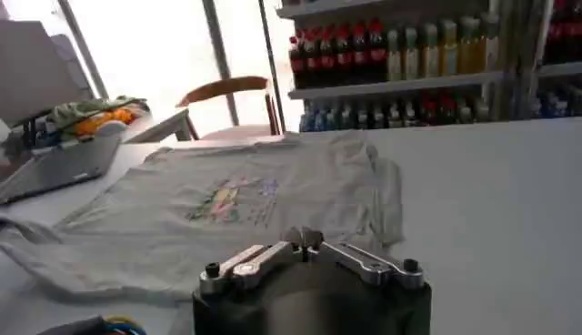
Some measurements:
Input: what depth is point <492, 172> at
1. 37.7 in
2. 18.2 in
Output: 2. 18.2 in
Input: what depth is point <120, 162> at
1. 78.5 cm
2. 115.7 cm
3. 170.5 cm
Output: 1. 78.5 cm
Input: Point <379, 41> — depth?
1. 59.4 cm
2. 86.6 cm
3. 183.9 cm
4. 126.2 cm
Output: 4. 126.2 cm
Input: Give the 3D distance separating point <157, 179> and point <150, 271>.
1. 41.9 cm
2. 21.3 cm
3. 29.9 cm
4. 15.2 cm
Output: 3. 29.9 cm
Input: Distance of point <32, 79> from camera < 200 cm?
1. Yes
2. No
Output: 1. Yes
